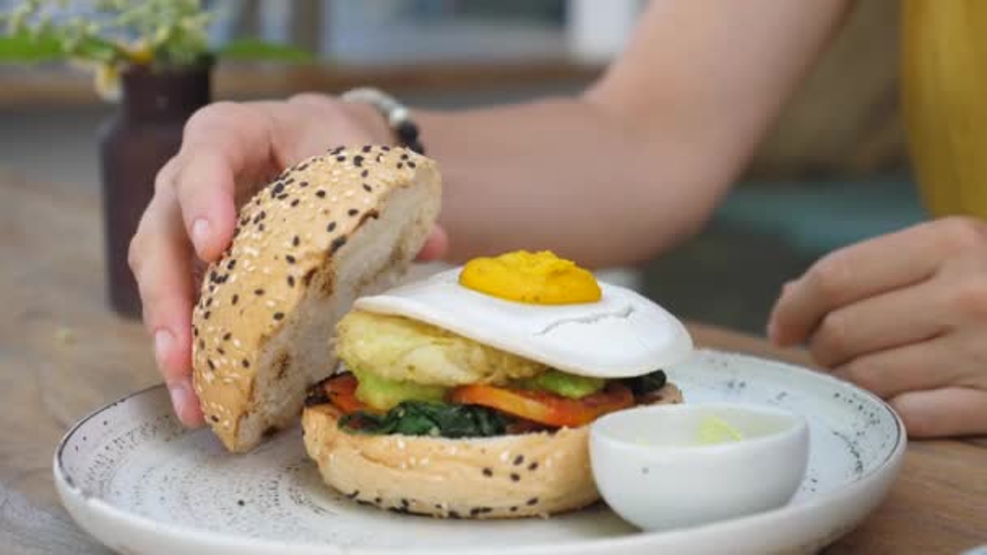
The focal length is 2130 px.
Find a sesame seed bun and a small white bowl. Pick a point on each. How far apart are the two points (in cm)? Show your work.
Sesame seed bun: at (458, 468), depth ≈ 61.6 cm
Small white bowl: at (693, 469), depth ≈ 57.2 cm
Offset in the image plane ≈ 6.4 cm
Depth offset = 61.6 − 57.2 = 4.4 cm
Total distance = √(offset in the image plane² + depth offset²) = √(6.4² + 4.4²) = 7.8 cm
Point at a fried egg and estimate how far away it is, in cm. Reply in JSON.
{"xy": [549, 326], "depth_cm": 62.6}
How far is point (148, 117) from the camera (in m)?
0.945
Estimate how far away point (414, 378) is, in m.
0.644
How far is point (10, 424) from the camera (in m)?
0.763
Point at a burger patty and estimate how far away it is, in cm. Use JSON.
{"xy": [424, 352], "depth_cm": 63.9}
